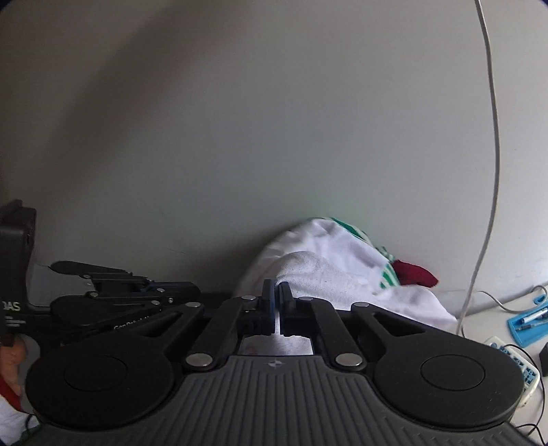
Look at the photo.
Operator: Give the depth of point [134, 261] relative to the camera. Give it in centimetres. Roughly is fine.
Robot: 63 centimetres
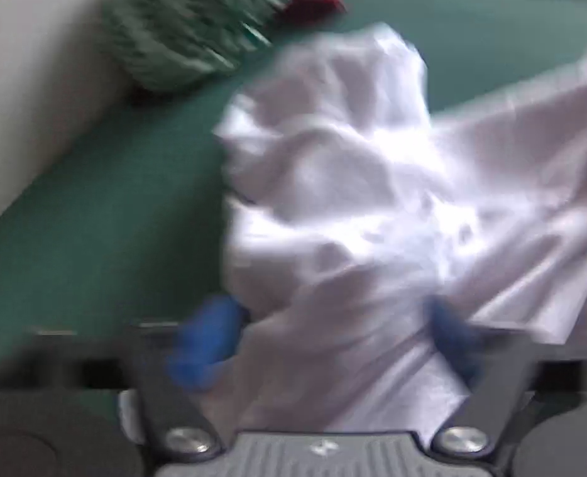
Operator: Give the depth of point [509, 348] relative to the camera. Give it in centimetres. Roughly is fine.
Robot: 9 centimetres
